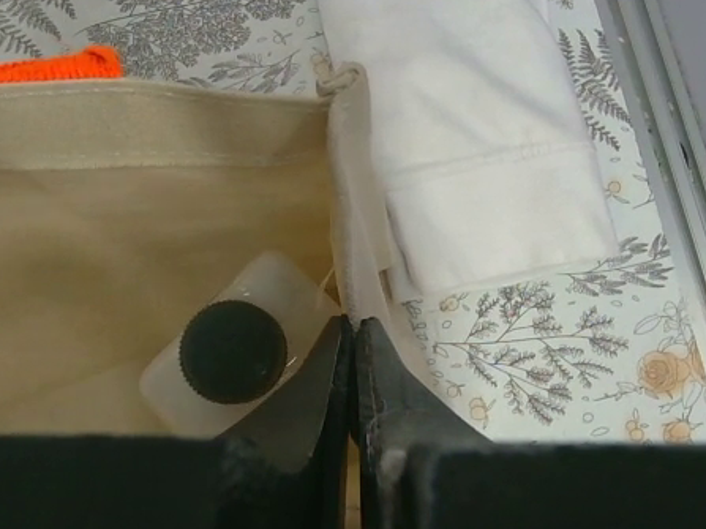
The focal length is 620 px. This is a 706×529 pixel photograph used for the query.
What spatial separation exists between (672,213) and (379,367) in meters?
0.385

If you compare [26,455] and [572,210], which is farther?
[572,210]

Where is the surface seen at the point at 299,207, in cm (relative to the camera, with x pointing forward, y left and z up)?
(20.1, 1.7, 1.8)

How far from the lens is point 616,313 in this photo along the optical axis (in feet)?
1.300

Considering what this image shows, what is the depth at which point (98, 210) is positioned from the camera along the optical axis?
19.9 centimetres

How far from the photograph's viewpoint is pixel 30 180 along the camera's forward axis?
179mm

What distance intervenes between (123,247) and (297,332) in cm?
7.2

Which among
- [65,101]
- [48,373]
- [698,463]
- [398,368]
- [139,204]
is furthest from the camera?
[48,373]

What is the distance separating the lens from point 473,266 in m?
0.384

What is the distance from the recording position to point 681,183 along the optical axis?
431mm

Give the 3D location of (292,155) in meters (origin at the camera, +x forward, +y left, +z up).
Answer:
(0.167, 0.016, 0.029)

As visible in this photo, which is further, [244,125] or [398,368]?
[244,125]

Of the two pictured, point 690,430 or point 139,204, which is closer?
point 139,204

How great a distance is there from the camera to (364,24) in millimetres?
400

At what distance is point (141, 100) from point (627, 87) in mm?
385

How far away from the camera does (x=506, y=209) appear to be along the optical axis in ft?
1.243

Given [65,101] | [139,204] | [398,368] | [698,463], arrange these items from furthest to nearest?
1. [139,204]
2. [65,101]
3. [398,368]
4. [698,463]

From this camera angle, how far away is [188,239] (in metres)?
0.225

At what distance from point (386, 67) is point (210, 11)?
13.0cm

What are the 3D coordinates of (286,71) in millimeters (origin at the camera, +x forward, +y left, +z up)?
(413, 44, 130)

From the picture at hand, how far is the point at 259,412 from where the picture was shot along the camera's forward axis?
0.090 meters

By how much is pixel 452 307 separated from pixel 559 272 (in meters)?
0.074

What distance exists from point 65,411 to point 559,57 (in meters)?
0.369
